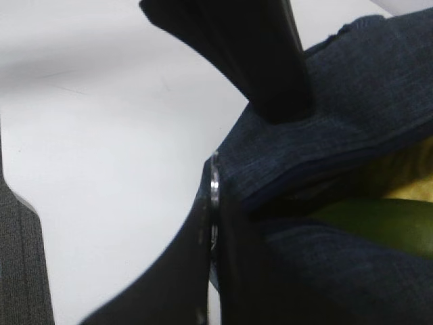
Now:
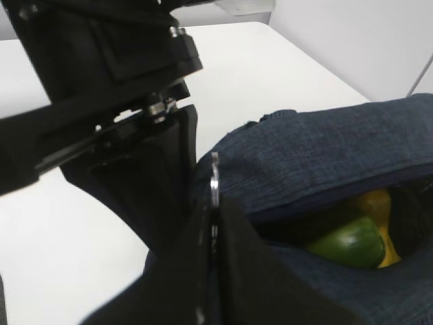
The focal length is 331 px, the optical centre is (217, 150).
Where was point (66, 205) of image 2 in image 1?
[105, 152]
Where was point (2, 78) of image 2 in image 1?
[36, 27]
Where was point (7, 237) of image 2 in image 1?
[48, 182]
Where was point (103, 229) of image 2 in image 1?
[143, 176]
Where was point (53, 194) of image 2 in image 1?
[91, 141]
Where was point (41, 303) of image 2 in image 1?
[83, 246]
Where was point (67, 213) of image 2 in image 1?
[106, 160]
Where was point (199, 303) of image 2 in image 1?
on the gripper
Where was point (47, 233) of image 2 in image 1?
[87, 178]
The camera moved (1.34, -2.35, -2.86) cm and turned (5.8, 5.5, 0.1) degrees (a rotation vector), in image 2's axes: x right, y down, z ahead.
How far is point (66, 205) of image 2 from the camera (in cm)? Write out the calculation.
In image 1: (105, 152)
Lens distortion: small
Corrected for the turn = (105, 152) rotated by (-5.8, -5.5, -0.1) degrees = (67, 187)
Disparity in y = 187 - 205 = -18 px
Pixels from centre = 187 - 150 = 37 px
Depth = (focal length * move down - pixels from centre * move ahead) / disparity = (331 * (-2.35) - 37 * (-2.86)) / (-18) = (-777.85 - (-105.82)) / (-18) = -672.03 / (-18) = 37.3 cm
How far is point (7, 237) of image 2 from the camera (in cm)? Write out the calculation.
In image 1: (48, 182)
Lens distortion: small
Corrected for the turn = (48, 182) rotated by (-5.8, -5.5, -0.1) degrees = (3, 219)
Disparity in y = 219 - 237 = -18 px
Pixels from centre = 219 - 150 = 69 px
Depth = (focal length * move down - pixels from centre * move ahead) / disparity = (331 * (-2.35) - 69 * (-2.86)) / (-18) = (-777.85 - (-197.34)) / (-18) = -580.51 / (-18) = 32.3 cm
